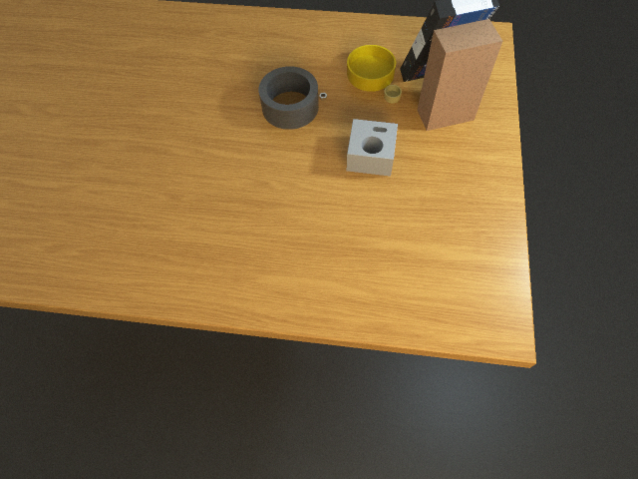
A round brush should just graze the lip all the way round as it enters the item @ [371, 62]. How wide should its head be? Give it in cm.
8.4
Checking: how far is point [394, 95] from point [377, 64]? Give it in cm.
8.0
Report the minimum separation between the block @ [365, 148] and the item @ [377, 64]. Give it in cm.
10.9
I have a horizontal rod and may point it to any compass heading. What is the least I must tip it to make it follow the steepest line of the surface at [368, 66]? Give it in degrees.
0
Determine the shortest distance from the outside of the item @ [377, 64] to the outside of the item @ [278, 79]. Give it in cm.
7.2
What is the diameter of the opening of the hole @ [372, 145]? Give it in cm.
3.5
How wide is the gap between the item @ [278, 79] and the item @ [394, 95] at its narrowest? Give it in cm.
12.0
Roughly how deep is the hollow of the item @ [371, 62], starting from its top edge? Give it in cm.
2.2
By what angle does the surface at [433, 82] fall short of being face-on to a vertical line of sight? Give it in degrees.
89
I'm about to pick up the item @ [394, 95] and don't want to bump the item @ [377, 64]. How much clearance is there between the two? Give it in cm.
0.9
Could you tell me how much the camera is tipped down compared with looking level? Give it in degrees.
62
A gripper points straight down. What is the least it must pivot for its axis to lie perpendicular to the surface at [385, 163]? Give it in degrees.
88
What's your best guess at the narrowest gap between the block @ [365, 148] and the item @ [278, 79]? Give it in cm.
7.9
